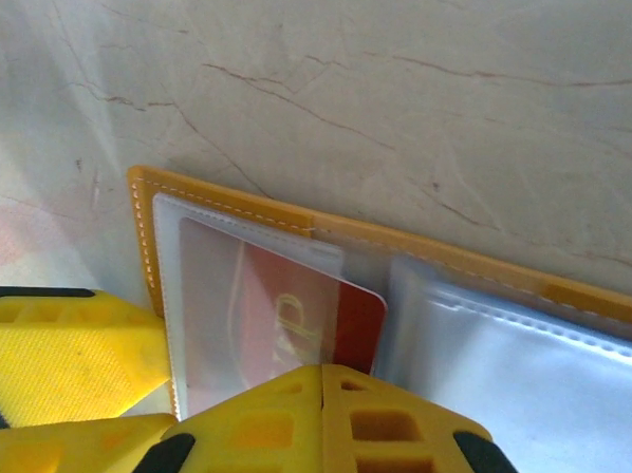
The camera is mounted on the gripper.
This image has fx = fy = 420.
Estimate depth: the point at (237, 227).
It's about 100 millimetres away.
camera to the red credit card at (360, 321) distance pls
About 88 millimetres from the camera.
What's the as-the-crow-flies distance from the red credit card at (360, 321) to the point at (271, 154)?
~41 millimetres
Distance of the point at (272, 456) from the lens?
Depth: 59 millimetres.
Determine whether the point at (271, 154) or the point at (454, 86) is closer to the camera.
The point at (454, 86) is closer to the camera.
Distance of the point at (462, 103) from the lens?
I'd say 67 millimetres.
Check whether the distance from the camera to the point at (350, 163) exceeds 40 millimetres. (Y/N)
Y
